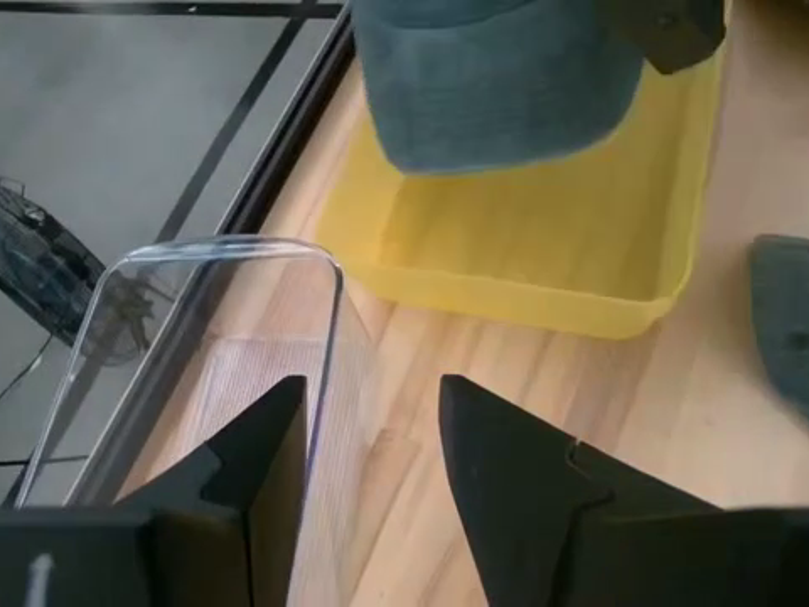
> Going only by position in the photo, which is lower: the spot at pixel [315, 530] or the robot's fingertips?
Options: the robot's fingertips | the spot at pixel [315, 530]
the spot at pixel [315, 530]
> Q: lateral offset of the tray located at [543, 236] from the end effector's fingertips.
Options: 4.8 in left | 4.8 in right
4.8 in right
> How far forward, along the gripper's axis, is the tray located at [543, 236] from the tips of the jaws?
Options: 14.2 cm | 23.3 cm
23.3 cm
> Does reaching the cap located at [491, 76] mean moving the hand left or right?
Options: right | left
right
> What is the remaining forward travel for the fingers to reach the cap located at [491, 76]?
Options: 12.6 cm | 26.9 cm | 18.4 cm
18.4 cm
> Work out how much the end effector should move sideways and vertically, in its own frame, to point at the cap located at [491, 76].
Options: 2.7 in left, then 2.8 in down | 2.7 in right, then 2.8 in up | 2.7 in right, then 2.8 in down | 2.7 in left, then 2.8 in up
2.7 in right, then 2.8 in up
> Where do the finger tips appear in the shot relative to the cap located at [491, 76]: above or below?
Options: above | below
below
